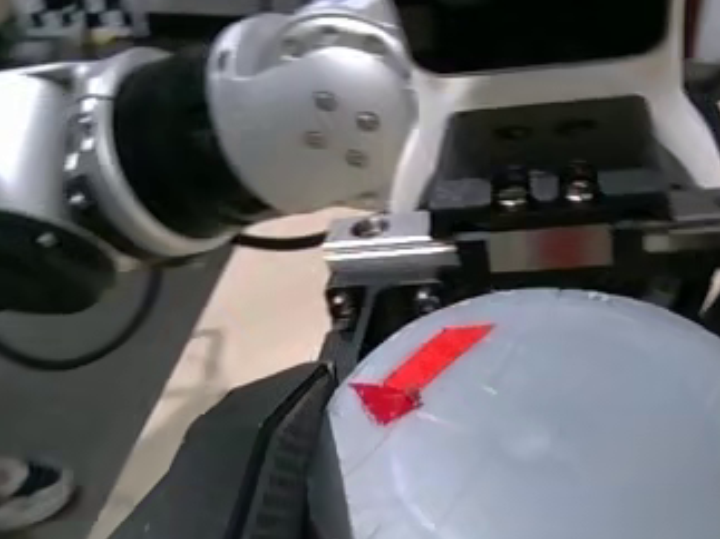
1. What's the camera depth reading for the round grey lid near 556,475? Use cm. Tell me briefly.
7.5 cm from the camera.
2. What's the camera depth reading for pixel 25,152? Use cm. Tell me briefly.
27.6 cm from the camera.
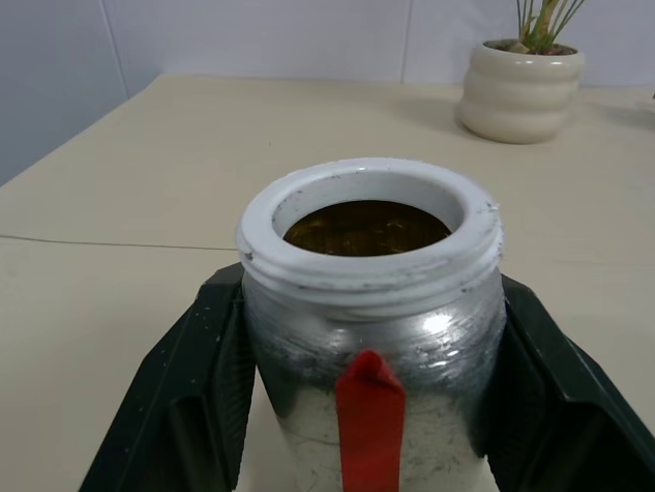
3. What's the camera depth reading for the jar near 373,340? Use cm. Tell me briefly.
5.8 cm from the camera.
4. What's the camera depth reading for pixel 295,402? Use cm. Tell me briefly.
6.7 cm from the camera.
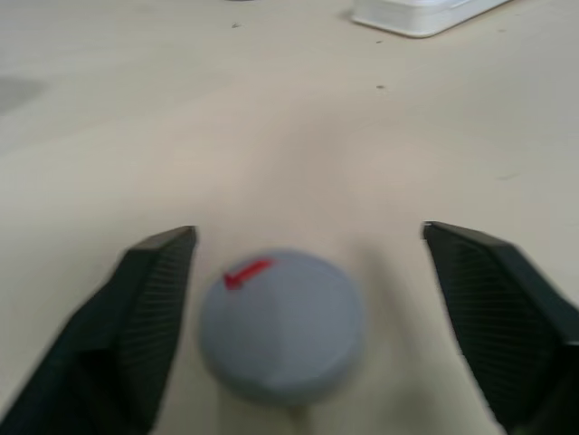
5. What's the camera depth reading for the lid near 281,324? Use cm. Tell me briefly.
9.0 cm from the camera.
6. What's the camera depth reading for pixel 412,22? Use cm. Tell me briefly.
28.3 cm from the camera.
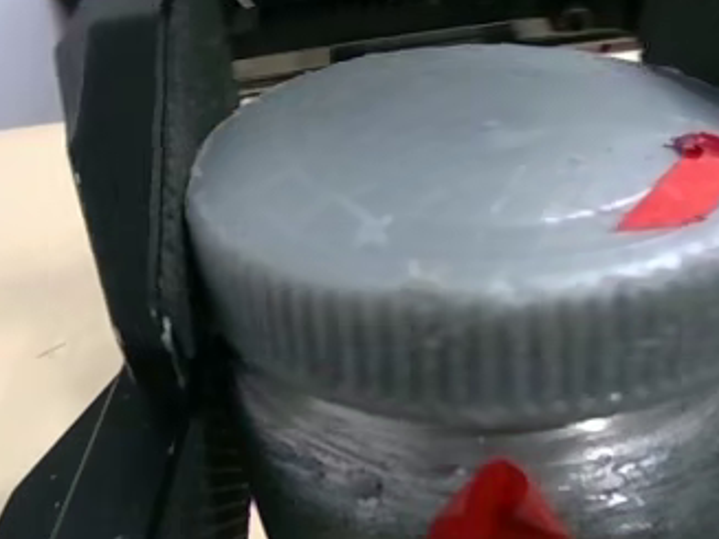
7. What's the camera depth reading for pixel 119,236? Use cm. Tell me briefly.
6.6 cm from the camera.
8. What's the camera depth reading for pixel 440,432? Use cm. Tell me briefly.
5.8 cm from the camera.
